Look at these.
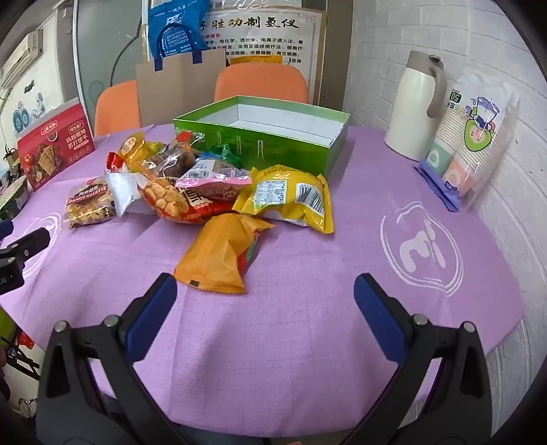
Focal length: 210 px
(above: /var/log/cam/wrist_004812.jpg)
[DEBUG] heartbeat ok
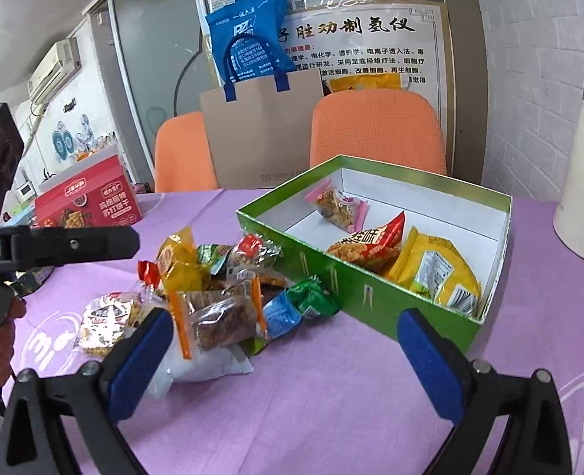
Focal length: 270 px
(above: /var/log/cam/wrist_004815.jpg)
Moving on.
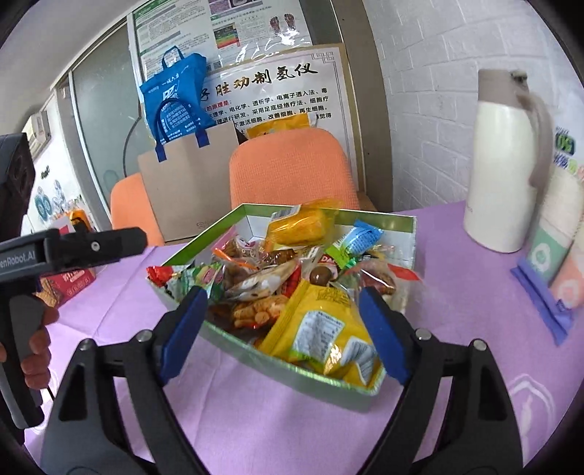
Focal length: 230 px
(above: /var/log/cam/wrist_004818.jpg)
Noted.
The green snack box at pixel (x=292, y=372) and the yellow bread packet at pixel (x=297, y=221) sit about 0.193 meters from each other.
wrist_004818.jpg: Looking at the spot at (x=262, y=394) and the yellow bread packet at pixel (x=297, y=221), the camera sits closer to the spot at (x=262, y=394).
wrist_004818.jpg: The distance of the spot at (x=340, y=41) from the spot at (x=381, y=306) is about 0.979 meters.
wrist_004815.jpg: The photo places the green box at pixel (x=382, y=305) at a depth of 0.200 meters.
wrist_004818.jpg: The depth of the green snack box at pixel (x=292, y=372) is 0.127 meters.
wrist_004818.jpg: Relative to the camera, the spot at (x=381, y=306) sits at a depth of 0.092 meters.
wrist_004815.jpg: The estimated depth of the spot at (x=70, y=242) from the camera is 0.096 meters.
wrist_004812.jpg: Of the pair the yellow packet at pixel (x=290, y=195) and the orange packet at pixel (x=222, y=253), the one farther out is the yellow packet.
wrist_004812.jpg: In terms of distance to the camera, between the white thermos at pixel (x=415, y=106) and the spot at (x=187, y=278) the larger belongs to the white thermos at pixel (x=415, y=106).
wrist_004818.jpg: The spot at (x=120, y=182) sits 0.850 meters from the camera.
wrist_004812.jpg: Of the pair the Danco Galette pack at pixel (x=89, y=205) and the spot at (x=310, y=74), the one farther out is the spot at (x=310, y=74).
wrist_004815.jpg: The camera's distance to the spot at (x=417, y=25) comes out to 0.624 meters.
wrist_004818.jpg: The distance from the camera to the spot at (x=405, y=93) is 0.566 meters.
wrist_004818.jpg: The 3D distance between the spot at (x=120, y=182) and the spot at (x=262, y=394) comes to 1.082 meters.
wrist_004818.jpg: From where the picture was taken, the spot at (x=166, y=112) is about 0.736 meters away.
